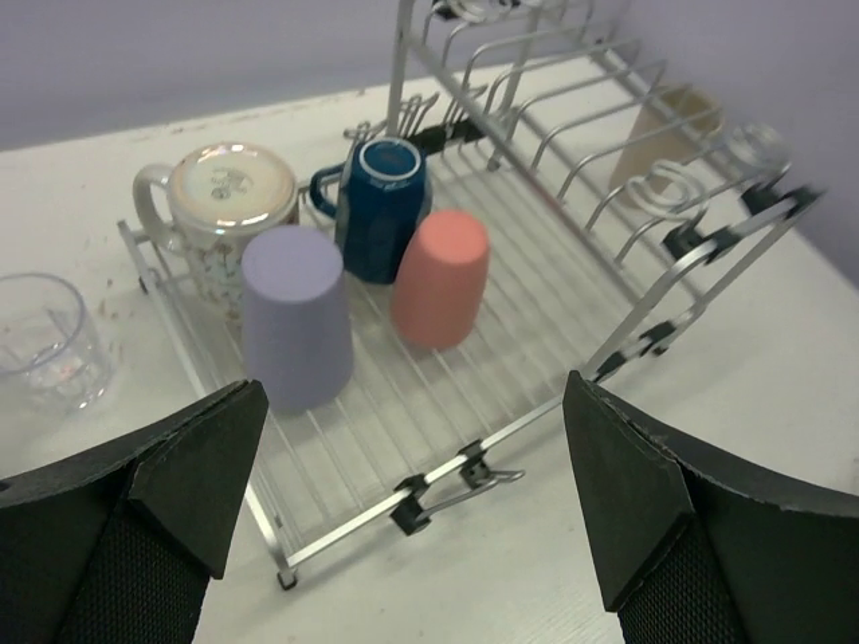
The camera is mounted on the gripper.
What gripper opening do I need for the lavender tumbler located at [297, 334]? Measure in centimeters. It's about 6.7 cm across.
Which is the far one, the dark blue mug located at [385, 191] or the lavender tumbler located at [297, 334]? The dark blue mug, I'd say.
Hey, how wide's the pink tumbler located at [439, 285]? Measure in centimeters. I'd say 6.5 cm.
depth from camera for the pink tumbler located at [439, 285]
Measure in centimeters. 38.5 cm, roughly.
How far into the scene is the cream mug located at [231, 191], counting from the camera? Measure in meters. Approximately 0.352 m.
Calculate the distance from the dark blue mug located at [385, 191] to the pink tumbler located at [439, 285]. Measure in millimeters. I'd say 81 mm.
